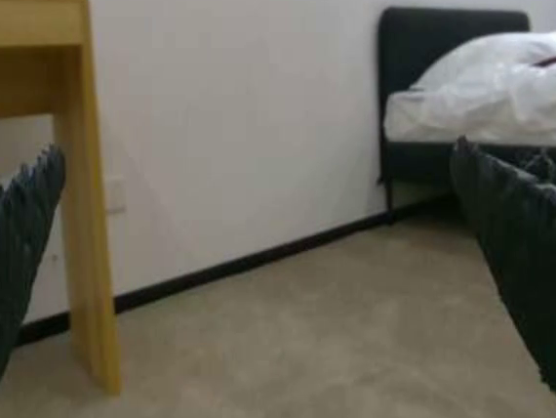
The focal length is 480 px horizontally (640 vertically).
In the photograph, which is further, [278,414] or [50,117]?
[50,117]

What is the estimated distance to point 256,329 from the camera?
4.978ft

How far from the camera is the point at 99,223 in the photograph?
3.819ft

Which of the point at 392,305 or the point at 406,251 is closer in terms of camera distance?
the point at 392,305

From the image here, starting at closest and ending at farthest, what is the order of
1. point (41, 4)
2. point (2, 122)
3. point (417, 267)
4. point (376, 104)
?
point (41, 4) → point (2, 122) → point (417, 267) → point (376, 104)

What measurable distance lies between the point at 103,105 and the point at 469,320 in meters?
1.256

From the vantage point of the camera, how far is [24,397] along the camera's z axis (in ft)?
3.957

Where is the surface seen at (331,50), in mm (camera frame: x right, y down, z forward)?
(235, -540, 2174)

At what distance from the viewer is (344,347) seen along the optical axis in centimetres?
140.2

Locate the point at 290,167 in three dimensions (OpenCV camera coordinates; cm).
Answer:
(4.6, -13.6, 207.2)

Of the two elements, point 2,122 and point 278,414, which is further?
point 2,122

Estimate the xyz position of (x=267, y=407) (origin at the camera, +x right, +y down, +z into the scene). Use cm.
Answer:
(-2.8, 35.0, 115.7)

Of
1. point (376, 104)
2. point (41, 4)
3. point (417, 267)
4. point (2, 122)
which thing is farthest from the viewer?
point (376, 104)

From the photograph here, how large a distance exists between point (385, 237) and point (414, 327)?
2.568ft

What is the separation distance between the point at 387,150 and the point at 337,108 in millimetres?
373

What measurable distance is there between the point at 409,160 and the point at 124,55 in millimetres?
1415

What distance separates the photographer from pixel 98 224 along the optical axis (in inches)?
45.84

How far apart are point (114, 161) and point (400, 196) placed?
1468 mm

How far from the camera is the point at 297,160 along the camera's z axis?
6.886 ft

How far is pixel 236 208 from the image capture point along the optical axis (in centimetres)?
191.2

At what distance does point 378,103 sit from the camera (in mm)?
2399

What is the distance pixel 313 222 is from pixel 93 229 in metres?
1.174

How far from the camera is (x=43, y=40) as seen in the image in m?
1.088
